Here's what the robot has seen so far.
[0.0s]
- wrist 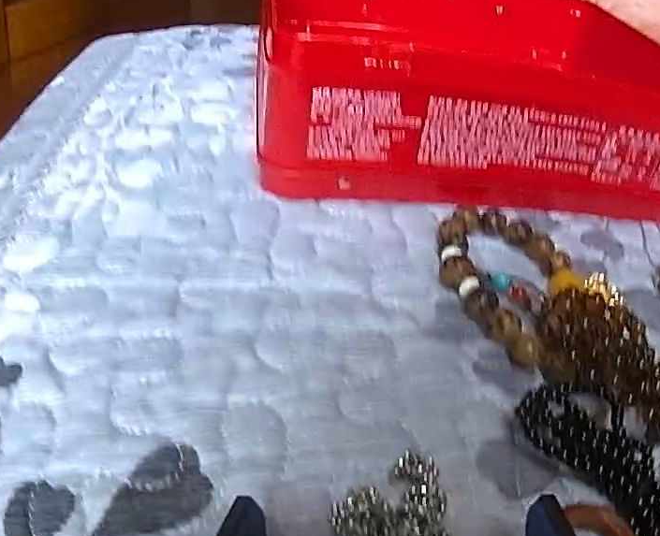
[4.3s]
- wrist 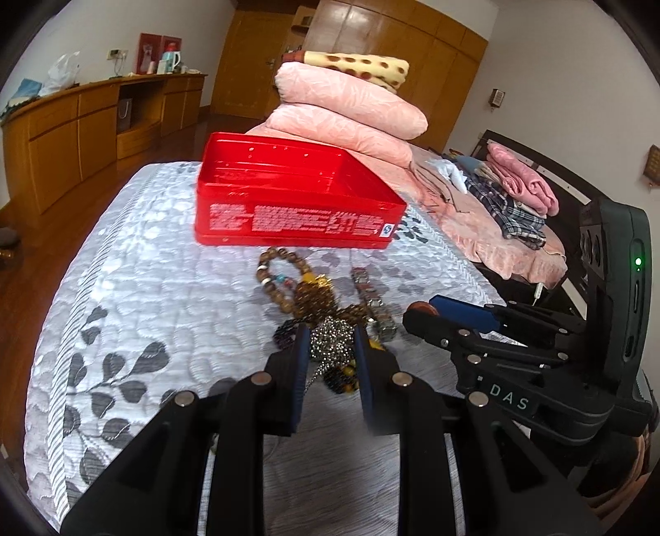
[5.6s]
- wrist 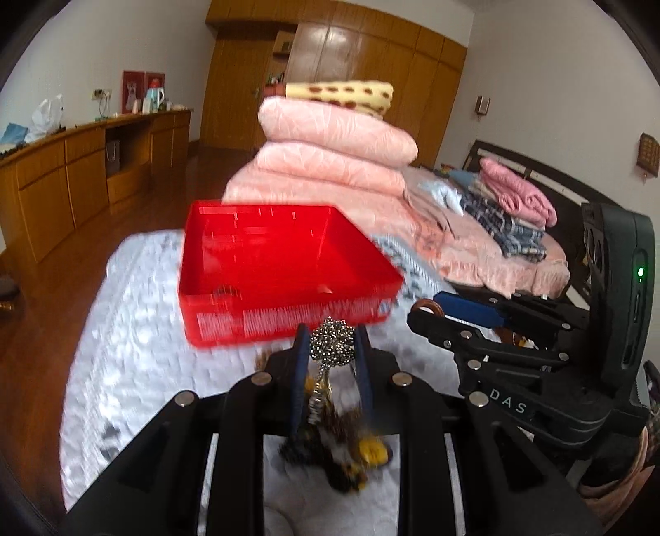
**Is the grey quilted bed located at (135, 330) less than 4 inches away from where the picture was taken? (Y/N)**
N

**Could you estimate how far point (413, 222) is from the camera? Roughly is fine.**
34 inches

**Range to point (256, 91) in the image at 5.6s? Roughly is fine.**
114 inches

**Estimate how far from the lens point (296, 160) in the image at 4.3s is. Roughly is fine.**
17 inches

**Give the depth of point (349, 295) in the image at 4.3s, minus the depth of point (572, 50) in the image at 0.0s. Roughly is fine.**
-6 inches

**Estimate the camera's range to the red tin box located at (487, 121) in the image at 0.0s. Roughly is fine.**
8 inches

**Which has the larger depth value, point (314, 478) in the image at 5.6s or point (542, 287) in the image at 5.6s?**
point (542, 287) in the image at 5.6s

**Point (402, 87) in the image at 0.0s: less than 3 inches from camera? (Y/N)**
N

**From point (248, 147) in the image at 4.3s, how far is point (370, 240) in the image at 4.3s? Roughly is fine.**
10 inches

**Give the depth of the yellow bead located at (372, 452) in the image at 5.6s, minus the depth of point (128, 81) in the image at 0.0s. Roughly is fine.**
-6 inches

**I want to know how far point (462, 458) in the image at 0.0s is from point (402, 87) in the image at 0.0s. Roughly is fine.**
5 inches

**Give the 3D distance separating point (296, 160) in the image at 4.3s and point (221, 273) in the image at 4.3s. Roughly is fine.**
12 inches

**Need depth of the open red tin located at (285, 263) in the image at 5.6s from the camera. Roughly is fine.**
15 inches

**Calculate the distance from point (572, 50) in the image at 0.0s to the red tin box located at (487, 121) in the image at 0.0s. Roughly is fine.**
10 inches

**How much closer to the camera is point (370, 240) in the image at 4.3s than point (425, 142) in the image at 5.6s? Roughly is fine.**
109 inches

